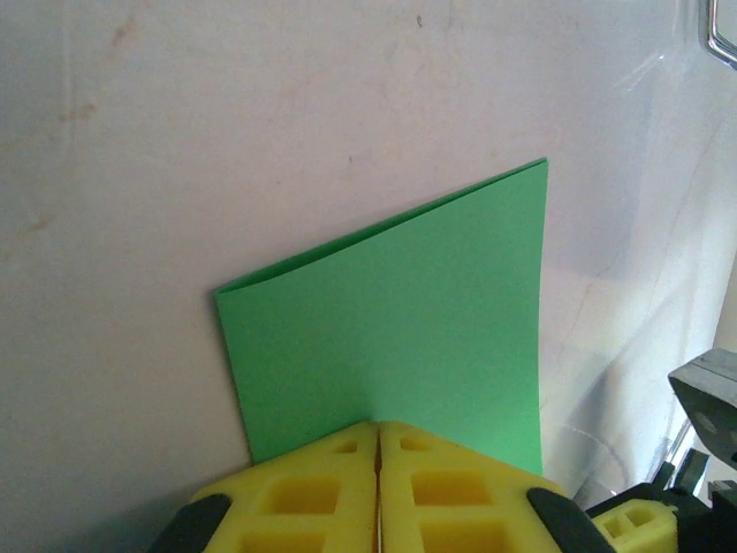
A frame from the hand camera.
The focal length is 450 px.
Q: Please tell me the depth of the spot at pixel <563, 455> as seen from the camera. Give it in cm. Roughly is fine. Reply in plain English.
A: In this image, the depth of the spot at pixel <563, 455> is roughly 20 centimetres.
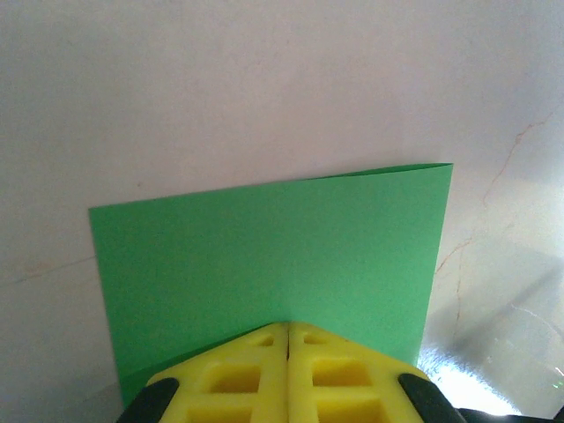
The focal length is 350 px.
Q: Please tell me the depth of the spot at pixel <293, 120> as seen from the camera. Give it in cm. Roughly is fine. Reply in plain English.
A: In this image, the depth of the spot at pixel <293, 120> is roughly 8 centimetres.
